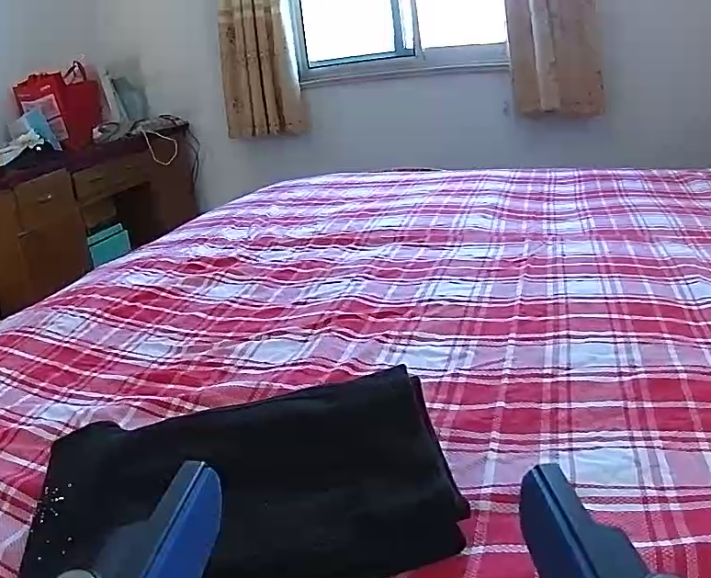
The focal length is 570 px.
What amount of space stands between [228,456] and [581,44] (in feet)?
7.11

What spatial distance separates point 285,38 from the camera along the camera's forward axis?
2350mm

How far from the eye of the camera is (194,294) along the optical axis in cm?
80.9

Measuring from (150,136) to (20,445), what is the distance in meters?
2.22

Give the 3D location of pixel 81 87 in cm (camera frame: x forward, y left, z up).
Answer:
(236.6, 131.9, 98.4)

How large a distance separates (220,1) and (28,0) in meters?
1.03

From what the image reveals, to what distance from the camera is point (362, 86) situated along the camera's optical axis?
94.71 inches

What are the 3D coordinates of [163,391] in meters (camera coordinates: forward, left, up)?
(0.553, 0.200, -0.104)

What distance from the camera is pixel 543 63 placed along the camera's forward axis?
6.559ft

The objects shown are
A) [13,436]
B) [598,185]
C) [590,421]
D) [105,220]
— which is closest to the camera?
[590,421]

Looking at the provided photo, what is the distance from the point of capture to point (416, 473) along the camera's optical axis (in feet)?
1.07

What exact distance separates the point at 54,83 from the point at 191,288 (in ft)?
6.56

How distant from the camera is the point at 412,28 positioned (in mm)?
2306

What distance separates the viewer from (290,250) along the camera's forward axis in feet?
3.17

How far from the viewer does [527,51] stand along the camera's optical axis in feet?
6.68

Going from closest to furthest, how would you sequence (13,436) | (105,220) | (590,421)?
1. (590,421)
2. (13,436)
3. (105,220)

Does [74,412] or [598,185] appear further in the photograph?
[598,185]

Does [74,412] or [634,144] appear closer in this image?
[74,412]

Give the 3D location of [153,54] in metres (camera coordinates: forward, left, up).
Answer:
(2.640, 1.054, 1.236)

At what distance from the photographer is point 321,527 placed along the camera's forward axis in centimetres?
30.6

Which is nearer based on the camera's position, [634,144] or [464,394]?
[464,394]

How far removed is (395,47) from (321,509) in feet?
7.84

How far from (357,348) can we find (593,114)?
1.90m
